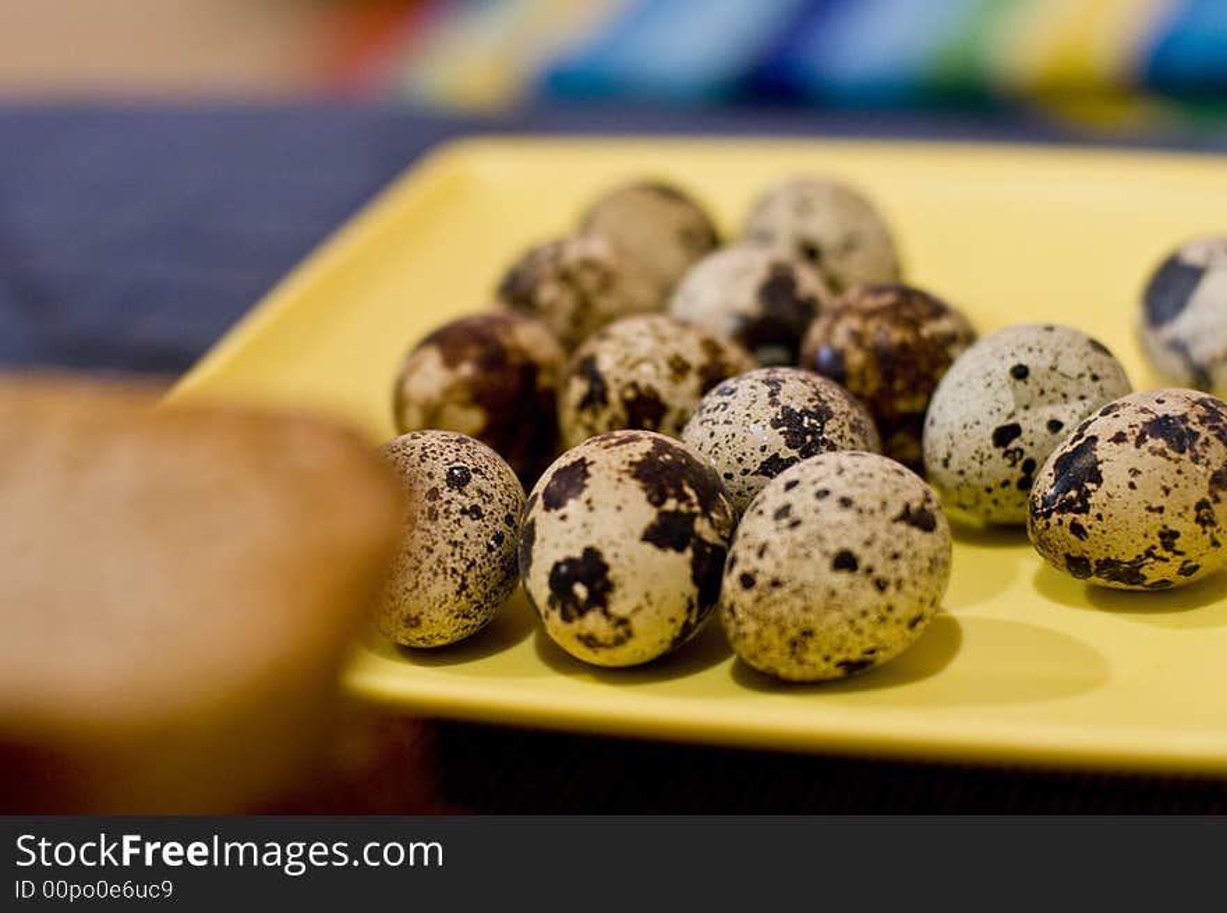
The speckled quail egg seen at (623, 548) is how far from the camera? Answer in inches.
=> Depth: 10.6 in.
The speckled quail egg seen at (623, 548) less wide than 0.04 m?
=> Yep
